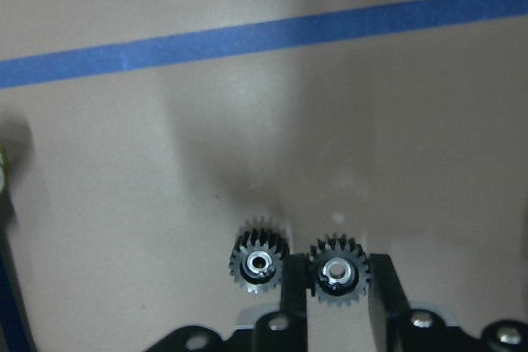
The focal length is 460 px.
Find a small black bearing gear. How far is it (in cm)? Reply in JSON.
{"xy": [260, 249], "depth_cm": 16.9}
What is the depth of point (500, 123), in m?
0.167
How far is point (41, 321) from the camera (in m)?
0.192
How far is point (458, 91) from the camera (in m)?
0.164
